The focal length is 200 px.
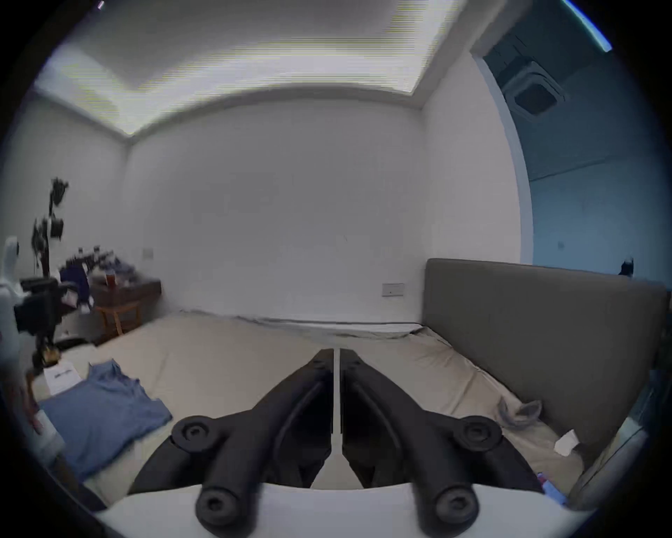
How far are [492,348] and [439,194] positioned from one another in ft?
3.655

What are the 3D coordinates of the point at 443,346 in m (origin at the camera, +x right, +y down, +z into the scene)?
(0.629, 0.446, 0.997)

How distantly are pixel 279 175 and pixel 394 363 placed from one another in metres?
1.422

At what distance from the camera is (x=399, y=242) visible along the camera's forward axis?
141.0 cm

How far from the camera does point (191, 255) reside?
1356 mm

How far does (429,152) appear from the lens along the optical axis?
134.3 cm

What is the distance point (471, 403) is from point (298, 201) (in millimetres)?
1500

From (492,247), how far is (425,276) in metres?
0.638

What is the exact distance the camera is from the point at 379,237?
140.2cm

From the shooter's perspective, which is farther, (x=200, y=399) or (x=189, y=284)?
(x=189, y=284)

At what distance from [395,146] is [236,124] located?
135.7 cm

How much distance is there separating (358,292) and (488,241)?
923mm

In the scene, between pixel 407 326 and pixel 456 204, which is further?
pixel 407 326

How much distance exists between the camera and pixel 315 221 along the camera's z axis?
137.5 centimetres

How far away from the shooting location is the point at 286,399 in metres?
0.065

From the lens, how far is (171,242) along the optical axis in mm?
1335

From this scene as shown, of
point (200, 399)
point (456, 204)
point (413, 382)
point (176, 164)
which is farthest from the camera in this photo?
point (176, 164)

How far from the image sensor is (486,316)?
72.7cm

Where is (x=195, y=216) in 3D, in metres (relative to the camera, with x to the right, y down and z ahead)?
(-1.146, -0.432, 1.329)

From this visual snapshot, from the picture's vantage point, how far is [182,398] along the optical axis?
1.511 ft

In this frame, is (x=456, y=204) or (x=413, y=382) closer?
(x=413, y=382)

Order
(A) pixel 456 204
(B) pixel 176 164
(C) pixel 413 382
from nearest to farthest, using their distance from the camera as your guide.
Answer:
(C) pixel 413 382, (A) pixel 456 204, (B) pixel 176 164

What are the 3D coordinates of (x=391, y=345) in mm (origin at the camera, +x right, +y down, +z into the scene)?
(313, 432, 1050)
